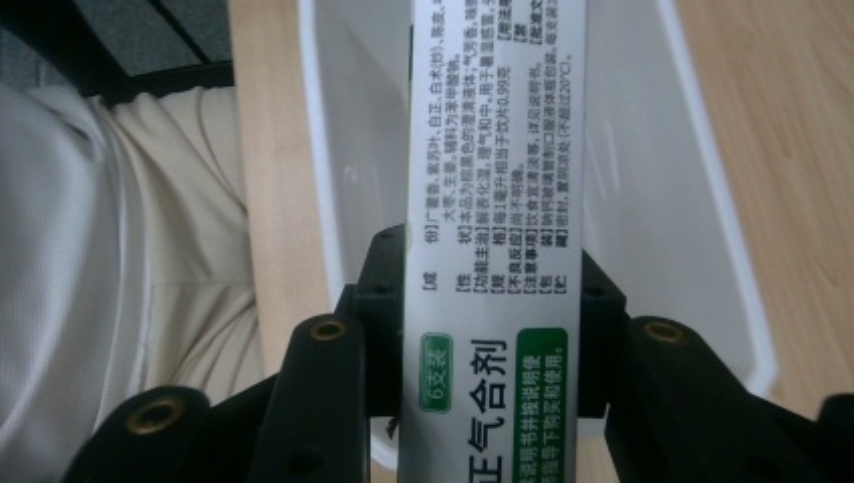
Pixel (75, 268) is 1.9 centimeters above the table.
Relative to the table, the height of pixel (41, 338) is 2.8 centimeters.
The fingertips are 20.6 centimeters off the table.
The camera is 31.8 centimeters above the table.
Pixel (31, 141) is 2.1 centimeters above the table.
